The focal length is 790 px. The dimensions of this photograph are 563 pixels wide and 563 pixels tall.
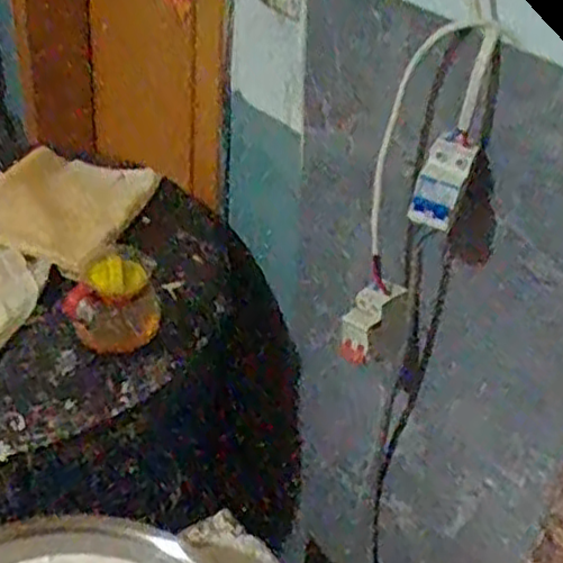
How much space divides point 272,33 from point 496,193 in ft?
1.362

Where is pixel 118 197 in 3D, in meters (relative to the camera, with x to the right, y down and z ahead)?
(-0.229, -0.119, 1.110)

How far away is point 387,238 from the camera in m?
0.773

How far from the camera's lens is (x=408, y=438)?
928 mm

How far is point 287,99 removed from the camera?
38.40 inches

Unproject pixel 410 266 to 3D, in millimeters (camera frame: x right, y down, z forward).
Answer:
(130, -15, 789)

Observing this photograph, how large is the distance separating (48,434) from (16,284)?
0.631 feet

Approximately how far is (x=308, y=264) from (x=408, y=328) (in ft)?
0.791

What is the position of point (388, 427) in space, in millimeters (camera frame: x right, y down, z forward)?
(129, 176, 947)

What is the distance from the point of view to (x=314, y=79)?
88.3 centimetres

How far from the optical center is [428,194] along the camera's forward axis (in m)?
0.646

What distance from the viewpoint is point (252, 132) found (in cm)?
109.9

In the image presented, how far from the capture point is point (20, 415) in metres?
0.812

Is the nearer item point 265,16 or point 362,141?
point 362,141

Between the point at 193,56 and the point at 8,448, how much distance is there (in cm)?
61.5

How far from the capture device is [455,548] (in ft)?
2.993

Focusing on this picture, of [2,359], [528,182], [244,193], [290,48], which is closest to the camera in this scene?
[528,182]

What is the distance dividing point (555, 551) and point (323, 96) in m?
0.527

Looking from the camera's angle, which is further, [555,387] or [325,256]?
[325,256]

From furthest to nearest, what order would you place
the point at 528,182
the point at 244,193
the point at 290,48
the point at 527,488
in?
1. the point at 244,193
2. the point at 290,48
3. the point at 527,488
4. the point at 528,182

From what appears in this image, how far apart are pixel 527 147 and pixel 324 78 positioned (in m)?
0.296

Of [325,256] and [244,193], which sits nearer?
[325,256]

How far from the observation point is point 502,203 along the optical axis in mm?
672
